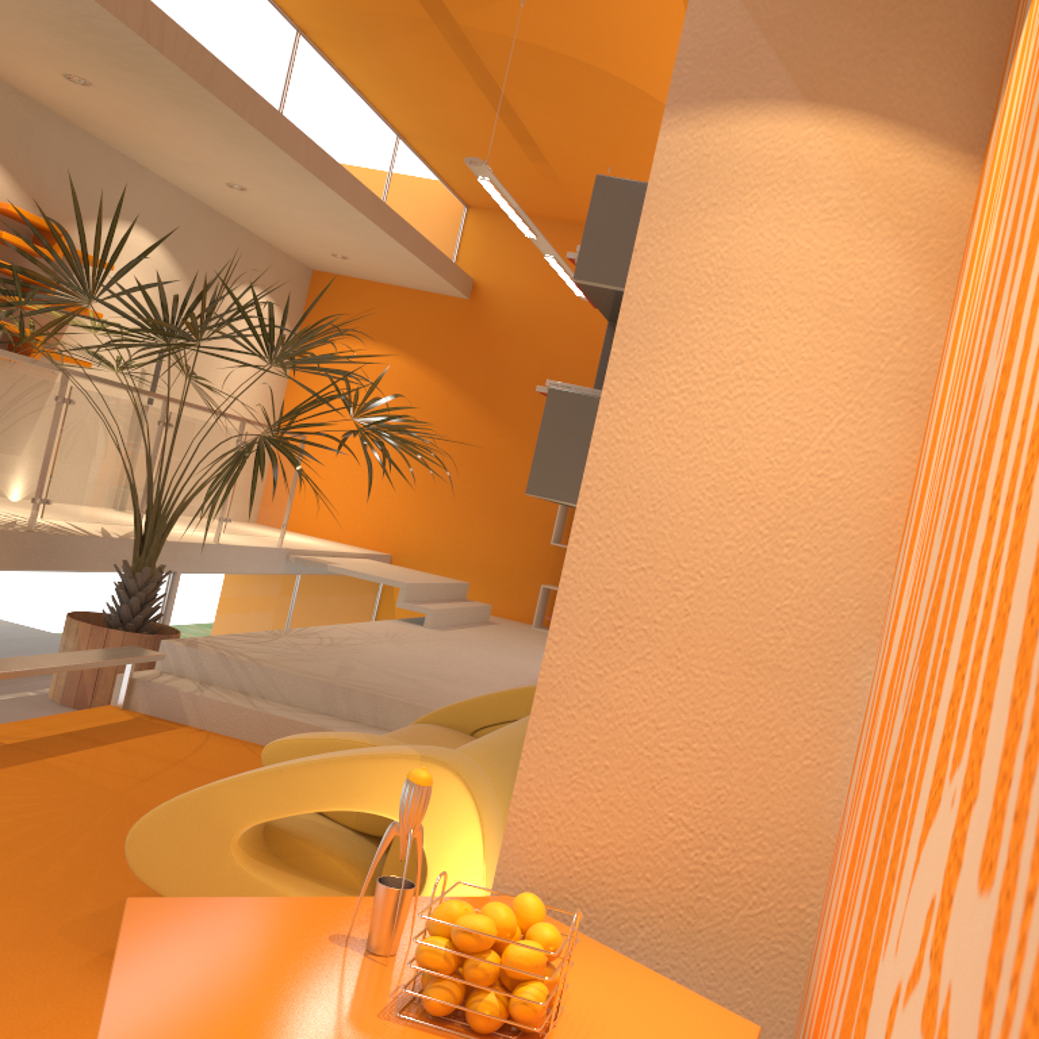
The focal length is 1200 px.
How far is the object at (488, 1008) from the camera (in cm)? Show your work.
Opposite edges: (486, 989), (486, 1034)
True size ≈ 6.2 cm
Apparent size = 1034 − 989 = 45 px
Distance = focal length × true size / apparent size = 1200 × 6.2 / 45 = 165.3 cm
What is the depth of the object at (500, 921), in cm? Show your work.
Opposite edges: (488, 902), (513, 940)
True size ≈ 6.3 cm
Apparent size = √((513 − 488)² + (940 − 902)²) = 45 px
Distance = focal length × true size / apparent size = 1200 × 6.3 / 45 = 168.0 cm
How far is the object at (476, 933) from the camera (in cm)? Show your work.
Opposite edges: (450, 933), (497, 933)
True size ≈ 6.3 cm
Apparent size = 497 − 450 = 47 px
Distance = focal length × true size / apparent size = 1200 × 6.3 / 47 = 160.9 cm
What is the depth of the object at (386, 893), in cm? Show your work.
Opposite edges: (432, 780), (366, 948)
True size ≈ 27.3 cm
Apparent size = √((432 − 366)² + (948 − 780)²) = 180 px
Distance = focal length × true size / apparent size = 1200 × 27.3 / 180 = 182.0 cm
